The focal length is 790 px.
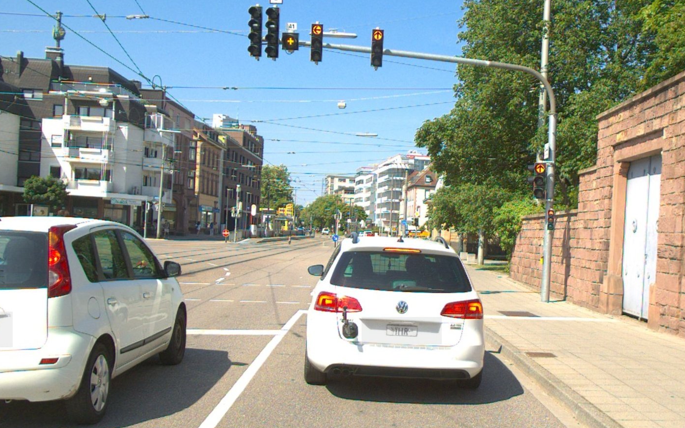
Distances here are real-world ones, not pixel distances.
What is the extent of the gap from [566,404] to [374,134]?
55.7 meters

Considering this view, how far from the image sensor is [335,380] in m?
7.86

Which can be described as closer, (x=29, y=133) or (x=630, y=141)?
(x=630, y=141)

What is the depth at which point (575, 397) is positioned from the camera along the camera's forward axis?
692 centimetres

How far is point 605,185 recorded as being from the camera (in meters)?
15.9

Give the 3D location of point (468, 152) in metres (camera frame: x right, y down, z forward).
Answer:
(4.75, -2.22, 29.49)

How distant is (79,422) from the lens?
6024 mm

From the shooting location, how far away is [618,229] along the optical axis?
15335 mm

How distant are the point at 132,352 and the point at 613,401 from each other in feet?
13.8

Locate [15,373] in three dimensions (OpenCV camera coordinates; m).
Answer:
(-2.28, 1.06, 5.65)

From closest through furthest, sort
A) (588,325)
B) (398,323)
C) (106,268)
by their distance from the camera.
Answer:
(106,268), (398,323), (588,325)

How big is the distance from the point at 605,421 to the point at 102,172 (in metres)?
71.8

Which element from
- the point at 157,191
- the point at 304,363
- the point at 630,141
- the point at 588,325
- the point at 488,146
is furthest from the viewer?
the point at 157,191

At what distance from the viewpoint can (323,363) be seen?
7.18 meters

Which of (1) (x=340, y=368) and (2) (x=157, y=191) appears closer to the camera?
(1) (x=340, y=368)

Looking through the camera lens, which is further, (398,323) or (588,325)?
(588,325)

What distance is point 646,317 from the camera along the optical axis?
1425 centimetres

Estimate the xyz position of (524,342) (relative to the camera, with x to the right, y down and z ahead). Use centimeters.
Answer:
(247, 166, 1055)

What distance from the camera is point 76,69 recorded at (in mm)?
79095

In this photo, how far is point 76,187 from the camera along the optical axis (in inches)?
2917

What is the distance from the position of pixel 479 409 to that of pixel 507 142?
25.8 m

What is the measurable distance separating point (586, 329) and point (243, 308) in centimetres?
624

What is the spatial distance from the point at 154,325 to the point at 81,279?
61.6 inches
